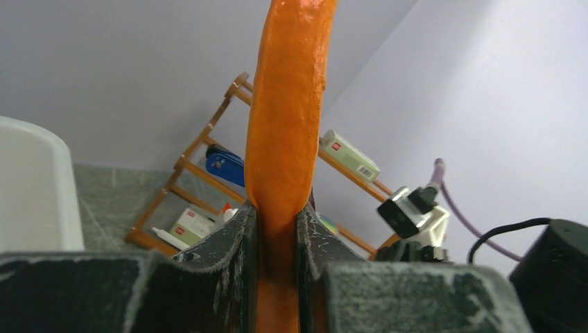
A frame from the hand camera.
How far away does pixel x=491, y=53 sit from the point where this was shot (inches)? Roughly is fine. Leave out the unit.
28

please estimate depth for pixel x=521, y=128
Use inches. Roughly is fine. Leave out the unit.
27

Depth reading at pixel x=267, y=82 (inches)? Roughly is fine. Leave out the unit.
4

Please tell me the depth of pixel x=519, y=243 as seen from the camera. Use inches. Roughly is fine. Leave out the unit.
26

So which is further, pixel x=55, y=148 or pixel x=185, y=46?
pixel x=185, y=46

